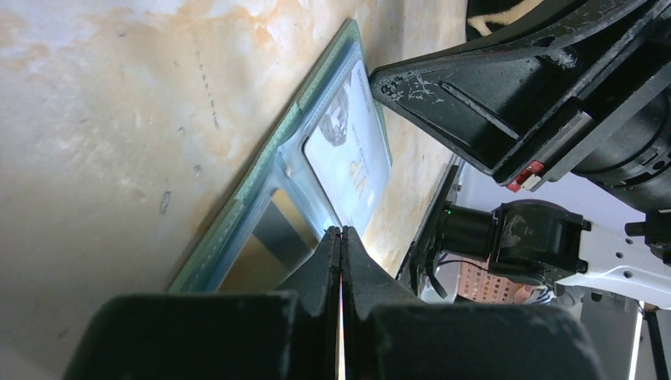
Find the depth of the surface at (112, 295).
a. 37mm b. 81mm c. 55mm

b

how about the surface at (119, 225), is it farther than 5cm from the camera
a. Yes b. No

a

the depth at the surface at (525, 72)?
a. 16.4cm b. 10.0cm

a

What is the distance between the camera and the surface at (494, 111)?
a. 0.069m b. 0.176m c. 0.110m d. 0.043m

b

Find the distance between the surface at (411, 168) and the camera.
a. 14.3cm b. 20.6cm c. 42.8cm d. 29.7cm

d

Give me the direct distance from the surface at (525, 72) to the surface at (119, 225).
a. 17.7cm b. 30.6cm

a

